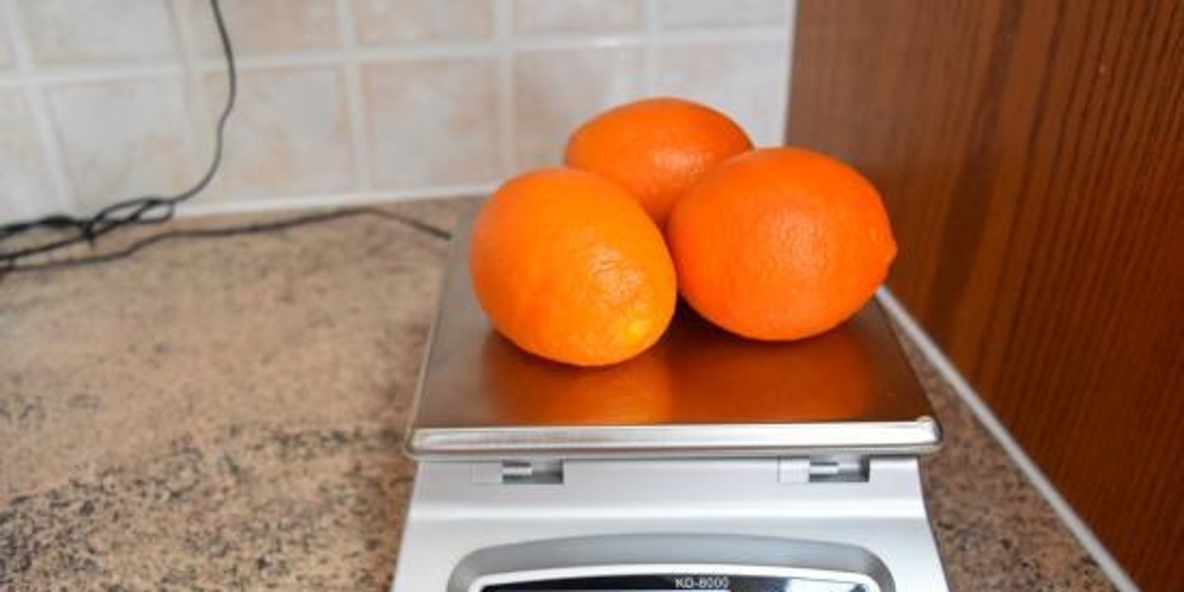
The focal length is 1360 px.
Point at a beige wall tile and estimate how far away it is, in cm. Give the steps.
Pixel: (283, 134)
Edge pixels: (203, 158), (347, 115)
Size in the image = √((347 - 203)² + (158 - 115)²) = 150 px
Physical size ≈ 9.3 cm
Depth = focal length · physical size / size in the image = 1360 · 9.3 / 150 = 84.3 cm
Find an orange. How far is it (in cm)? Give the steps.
Pixel: (780, 244)
Edge pixels: (672, 252), (890, 235)
Size in the image = √((890 - 672)² + (252 - 235)²) = 219 px
Physical size ≈ 9.1 cm
Depth = focal length · physical size / size in the image = 1360 · 9.1 / 219 = 56.5 cm
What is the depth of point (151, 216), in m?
0.850
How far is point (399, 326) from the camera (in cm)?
75.0
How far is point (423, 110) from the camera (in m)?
0.845
